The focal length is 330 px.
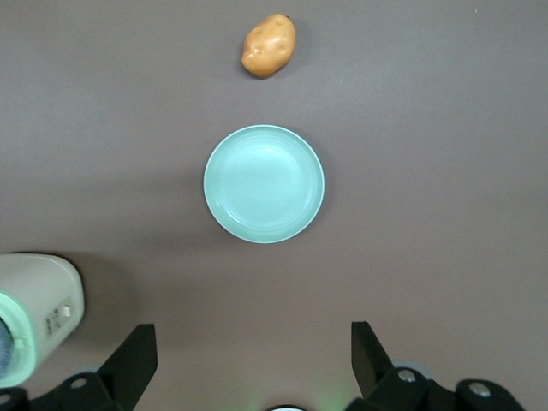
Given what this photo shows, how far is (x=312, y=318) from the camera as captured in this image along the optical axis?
63.0 cm

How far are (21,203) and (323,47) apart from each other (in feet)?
1.914

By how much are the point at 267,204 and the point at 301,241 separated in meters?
0.093

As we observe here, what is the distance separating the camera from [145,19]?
0.508m

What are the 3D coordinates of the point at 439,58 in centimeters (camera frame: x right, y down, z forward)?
(25.6, -23.3, 51.6)

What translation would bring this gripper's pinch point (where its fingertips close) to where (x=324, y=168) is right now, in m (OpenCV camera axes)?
(0.090, -0.117, 0.405)

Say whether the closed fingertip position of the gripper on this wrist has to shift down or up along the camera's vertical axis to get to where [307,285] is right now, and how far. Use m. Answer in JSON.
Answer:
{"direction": "down", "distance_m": 0.095}

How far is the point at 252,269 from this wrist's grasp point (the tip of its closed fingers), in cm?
45.8

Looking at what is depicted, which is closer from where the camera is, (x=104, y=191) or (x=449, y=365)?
(x=104, y=191)

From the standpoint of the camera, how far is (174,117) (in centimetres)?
54.3

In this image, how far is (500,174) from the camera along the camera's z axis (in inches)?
22.02

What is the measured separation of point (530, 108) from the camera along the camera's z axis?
53.3cm

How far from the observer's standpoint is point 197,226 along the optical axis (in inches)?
23.16

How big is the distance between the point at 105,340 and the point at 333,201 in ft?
1.709

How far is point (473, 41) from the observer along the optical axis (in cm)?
51.0

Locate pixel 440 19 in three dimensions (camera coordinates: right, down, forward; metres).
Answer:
(0.250, -0.288, 0.503)

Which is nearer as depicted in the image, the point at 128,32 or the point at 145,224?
the point at 128,32

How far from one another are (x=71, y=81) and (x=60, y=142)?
0.338 feet

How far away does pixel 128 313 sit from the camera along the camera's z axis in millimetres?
632

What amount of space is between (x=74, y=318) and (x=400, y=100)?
2.209ft

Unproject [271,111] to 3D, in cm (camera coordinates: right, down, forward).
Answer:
(-1.1, -15.4, 53.9)

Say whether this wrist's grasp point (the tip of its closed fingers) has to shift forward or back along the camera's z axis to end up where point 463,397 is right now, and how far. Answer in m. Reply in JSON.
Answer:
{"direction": "back", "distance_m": 0.068}

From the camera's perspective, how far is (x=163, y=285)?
2.024 ft

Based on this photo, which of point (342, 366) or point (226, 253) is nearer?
point (226, 253)

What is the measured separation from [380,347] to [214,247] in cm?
50.9
